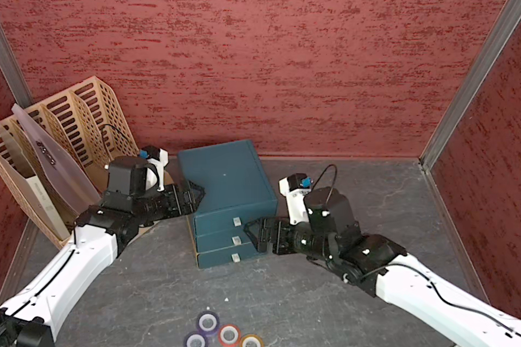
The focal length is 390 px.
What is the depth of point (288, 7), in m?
0.901
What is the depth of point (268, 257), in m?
1.010
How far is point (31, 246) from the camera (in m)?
1.046
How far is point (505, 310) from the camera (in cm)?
93.7
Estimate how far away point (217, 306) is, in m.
0.929
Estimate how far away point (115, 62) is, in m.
1.015
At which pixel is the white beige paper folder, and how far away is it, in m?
(26, 170), 0.794 m
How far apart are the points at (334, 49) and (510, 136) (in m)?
0.460
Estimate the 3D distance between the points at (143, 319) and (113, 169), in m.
0.424
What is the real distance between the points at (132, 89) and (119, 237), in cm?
59.7
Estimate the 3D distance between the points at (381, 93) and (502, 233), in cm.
46.5
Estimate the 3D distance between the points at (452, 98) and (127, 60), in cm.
89.1
